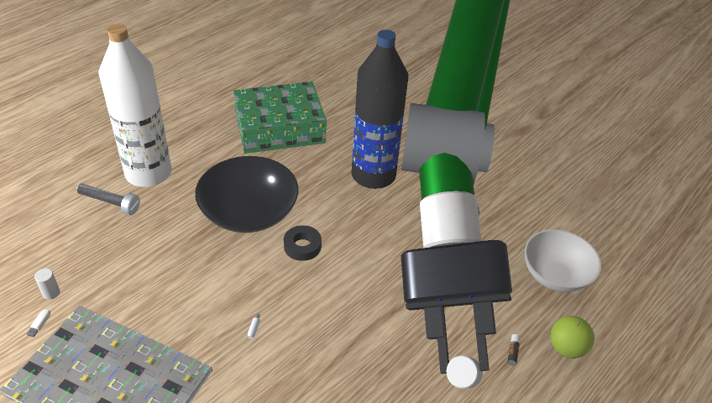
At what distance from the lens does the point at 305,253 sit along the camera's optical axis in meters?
1.192

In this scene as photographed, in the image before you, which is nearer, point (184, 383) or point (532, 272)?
point (184, 383)

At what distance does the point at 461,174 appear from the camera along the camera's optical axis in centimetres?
78.1

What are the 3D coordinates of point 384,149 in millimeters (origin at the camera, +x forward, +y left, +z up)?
(1270, -51, 94)

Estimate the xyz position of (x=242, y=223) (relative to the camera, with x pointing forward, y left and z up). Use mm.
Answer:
(1252, 204, -40)

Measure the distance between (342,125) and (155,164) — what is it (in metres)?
0.397

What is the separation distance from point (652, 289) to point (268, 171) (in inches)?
28.05

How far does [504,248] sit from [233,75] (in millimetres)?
983

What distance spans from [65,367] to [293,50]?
912mm

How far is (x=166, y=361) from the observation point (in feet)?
3.407

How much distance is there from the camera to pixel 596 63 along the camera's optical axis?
1680 millimetres

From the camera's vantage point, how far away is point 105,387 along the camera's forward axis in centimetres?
100.4

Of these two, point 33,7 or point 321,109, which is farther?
point 33,7

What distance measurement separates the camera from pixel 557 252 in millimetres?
1232

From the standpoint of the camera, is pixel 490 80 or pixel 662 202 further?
pixel 662 202

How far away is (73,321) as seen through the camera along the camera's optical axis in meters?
1.080

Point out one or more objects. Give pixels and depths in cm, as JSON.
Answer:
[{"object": "bottle", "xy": [379, 114], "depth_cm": 121.1}]

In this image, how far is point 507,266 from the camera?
2.472 feet
